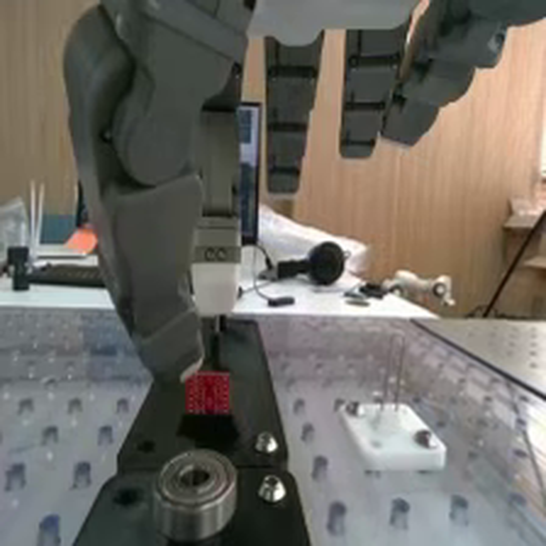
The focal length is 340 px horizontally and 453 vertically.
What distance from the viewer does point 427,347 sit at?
300 millimetres

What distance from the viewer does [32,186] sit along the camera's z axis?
244.6 cm

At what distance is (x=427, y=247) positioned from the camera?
8.933ft

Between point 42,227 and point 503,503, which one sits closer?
point 503,503

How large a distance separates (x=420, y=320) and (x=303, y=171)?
2151 millimetres

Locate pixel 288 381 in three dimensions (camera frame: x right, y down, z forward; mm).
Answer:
(8, 55, 221)

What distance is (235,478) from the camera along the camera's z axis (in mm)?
97

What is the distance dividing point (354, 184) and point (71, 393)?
251.3cm

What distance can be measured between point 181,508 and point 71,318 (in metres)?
0.287

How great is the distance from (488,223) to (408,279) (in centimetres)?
96.8

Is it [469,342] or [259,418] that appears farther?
[469,342]

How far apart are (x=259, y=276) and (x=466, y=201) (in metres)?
2.410

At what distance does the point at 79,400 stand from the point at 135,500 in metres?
0.097

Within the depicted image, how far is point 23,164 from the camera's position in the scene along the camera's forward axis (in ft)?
8.009

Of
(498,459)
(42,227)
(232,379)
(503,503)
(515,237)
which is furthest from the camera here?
(515,237)

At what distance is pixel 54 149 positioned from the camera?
8.072 feet

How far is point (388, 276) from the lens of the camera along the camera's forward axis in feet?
8.738

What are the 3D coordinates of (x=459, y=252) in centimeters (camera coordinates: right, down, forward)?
(153.3, -12.4, 278.4)

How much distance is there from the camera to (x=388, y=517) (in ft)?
0.398

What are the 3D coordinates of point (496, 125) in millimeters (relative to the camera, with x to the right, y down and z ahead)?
(1821, -916, 2747)

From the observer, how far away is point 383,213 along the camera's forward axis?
2.605 meters

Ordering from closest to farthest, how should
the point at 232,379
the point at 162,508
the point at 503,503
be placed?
the point at 162,508, the point at 503,503, the point at 232,379
